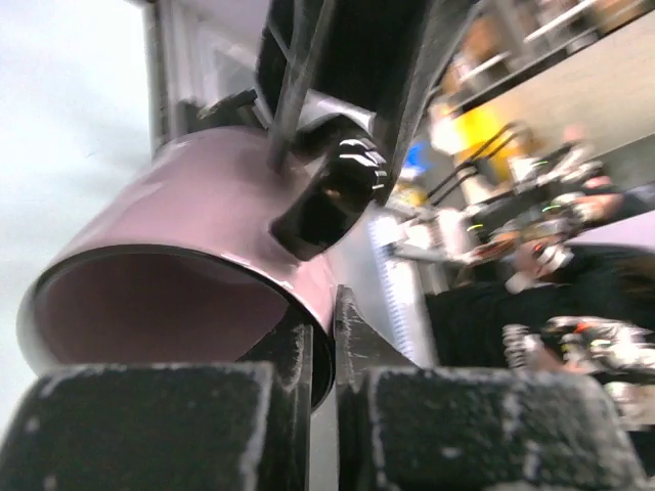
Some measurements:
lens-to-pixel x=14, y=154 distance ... 40.1 cm
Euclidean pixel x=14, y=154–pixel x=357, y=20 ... 41.8 cm
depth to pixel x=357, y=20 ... 14.5 cm
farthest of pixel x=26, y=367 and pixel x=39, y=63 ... pixel x=39, y=63
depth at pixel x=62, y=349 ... 12.4 cm
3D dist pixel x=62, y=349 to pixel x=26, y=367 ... 30.9 cm
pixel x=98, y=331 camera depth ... 13.7 cm
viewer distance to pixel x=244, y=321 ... 16.8 cm
